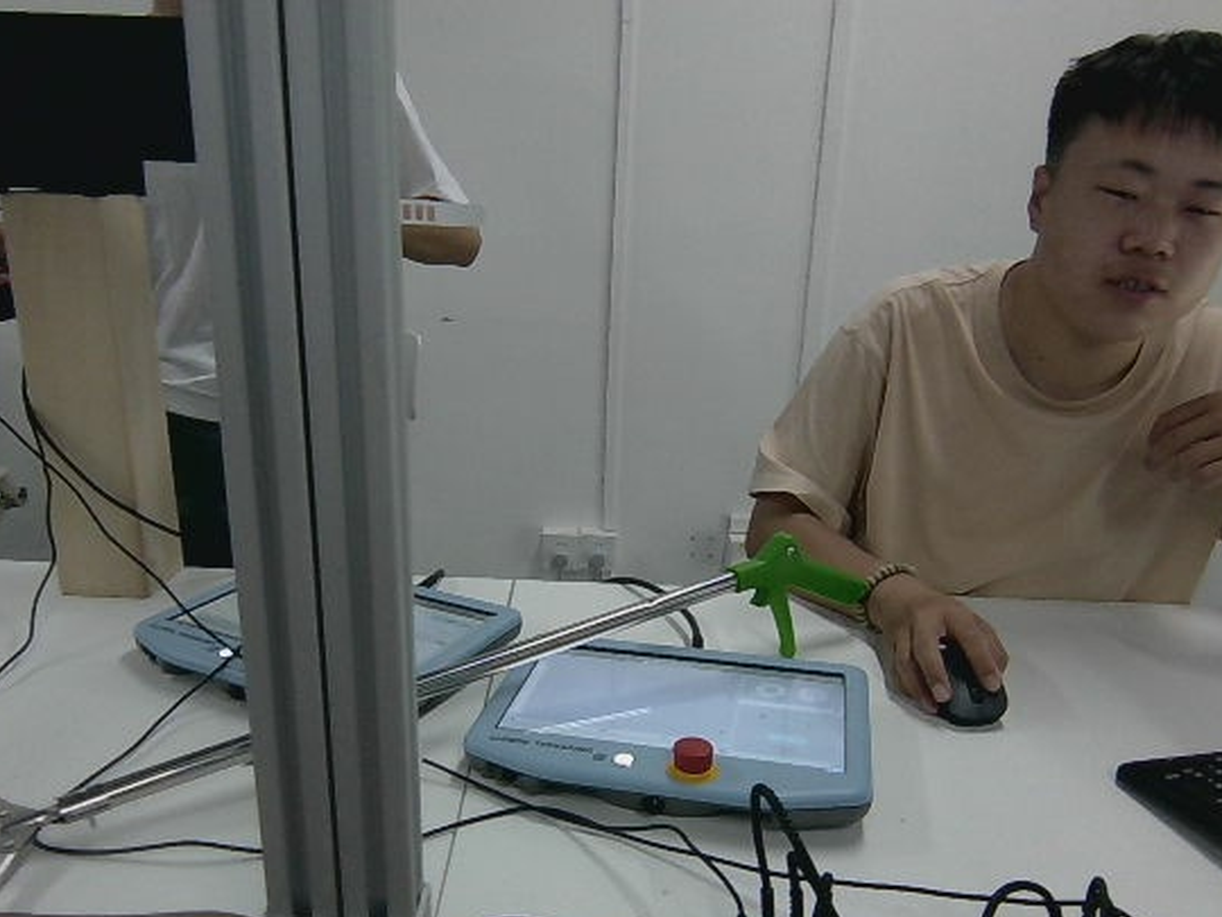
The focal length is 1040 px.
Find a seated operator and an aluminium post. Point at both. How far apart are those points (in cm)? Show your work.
Seated operator: at (1091, 476), depth ≈ 109.3 cm
Aluminium post: at (333, 456), depth ≈ 37.7 cm
Offset across the image ≈ 61.6 cm
Depth offset = 109.3 - 37.7 = 71.6 cm
Straight-line distance = √(offset across the image² + depth offset²) = √(61.6² + 71.6²) = 94.5 cm
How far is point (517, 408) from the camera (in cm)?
233.0
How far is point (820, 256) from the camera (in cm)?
218.3
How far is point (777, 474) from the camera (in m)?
1.195
